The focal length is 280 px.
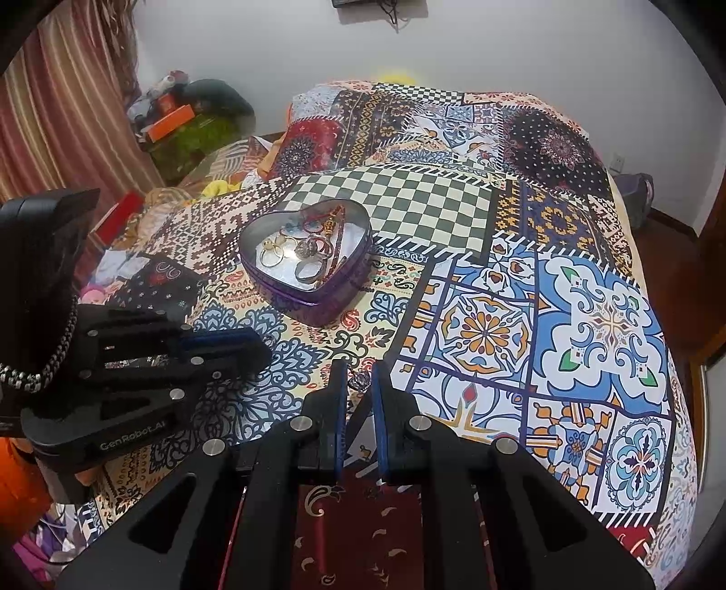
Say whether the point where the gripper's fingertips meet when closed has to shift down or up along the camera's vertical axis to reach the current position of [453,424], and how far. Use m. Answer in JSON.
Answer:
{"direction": "down", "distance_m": 0.026}

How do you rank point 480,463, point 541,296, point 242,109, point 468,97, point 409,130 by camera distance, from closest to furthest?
point 480,463 → point 541,296 → point 409,130 → point 468,97 → point 242,109

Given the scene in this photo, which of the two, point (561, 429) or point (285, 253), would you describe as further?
point (285, 253)

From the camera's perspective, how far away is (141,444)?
0.250 ft

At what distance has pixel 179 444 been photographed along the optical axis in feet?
0.40

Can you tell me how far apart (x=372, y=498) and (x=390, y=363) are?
0.256 feet

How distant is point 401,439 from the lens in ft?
0.24

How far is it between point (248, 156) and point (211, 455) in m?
1.08

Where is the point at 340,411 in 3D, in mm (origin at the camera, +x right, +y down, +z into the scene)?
(-4, 35, 85)

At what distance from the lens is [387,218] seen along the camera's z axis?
0.24 metres

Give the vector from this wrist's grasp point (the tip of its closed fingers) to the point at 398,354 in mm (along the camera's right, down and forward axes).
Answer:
(25, -5, 32)

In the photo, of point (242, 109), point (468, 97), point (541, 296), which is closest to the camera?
point (541, 296)

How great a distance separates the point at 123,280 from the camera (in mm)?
269

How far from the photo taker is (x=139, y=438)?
0.251ft

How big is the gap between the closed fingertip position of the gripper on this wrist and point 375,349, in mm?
39

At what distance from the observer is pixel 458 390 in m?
0.14

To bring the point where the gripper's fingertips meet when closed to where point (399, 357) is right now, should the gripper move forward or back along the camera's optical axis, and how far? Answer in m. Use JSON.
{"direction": "forward", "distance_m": 0.030}

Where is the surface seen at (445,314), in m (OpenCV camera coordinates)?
(0.058, 0.009, 0.173)

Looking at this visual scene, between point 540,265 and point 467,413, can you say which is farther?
point 540,265

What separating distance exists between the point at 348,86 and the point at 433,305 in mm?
694

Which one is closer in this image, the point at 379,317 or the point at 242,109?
the point at 379,317

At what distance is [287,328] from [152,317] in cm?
9.2

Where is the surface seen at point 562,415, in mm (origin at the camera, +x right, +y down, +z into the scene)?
(113, 62, 111)

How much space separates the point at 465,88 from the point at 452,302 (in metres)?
1.32

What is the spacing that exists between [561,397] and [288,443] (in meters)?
0.15

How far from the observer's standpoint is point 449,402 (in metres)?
0.14

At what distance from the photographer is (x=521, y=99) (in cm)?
45.5
